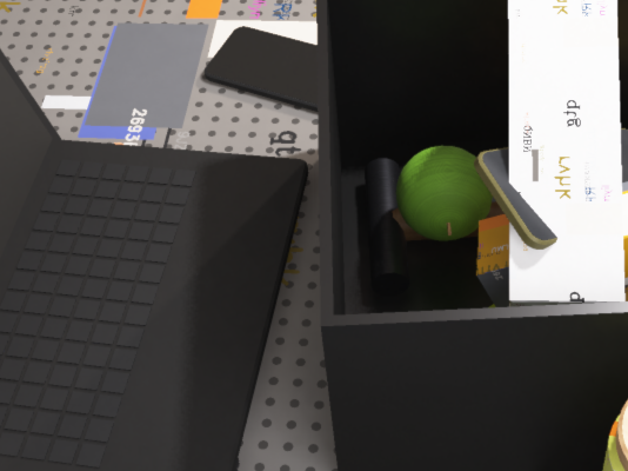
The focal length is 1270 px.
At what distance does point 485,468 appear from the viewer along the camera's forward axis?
0.803 m

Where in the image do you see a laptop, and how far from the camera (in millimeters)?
(31, 279), 927 millimeters

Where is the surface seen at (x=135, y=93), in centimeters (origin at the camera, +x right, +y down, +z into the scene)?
(-15.1, -12.0, 106.7)

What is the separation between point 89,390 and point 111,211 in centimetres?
16.2

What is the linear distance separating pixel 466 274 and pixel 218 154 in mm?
222

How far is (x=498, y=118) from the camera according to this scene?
979 millimetres

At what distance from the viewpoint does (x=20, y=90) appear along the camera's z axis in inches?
38.40

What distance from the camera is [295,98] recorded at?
3.402ft

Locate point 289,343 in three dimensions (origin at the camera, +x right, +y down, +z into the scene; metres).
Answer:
(-0.017, 0.075, 0.890)

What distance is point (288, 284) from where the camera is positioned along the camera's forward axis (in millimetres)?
924

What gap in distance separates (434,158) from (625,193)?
0.479 feet

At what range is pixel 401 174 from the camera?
88.1 centimetres

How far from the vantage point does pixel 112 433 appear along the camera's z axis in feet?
2.752

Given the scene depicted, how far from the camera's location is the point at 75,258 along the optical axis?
0.937 metres

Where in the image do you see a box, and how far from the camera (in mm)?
(566, 133), 752 mm

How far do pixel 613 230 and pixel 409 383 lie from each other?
146 millimetres
